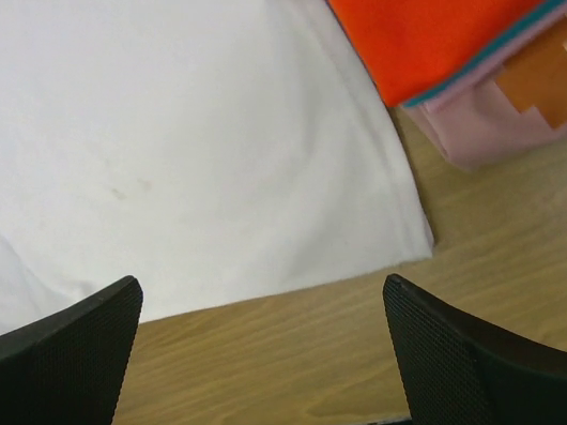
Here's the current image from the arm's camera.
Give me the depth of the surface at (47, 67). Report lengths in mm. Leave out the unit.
354
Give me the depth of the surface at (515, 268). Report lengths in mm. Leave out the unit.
232
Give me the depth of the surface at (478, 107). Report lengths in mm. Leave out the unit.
190
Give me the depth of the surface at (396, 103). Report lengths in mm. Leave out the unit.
164
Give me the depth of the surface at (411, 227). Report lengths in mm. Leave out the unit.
251
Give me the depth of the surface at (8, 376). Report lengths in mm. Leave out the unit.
74
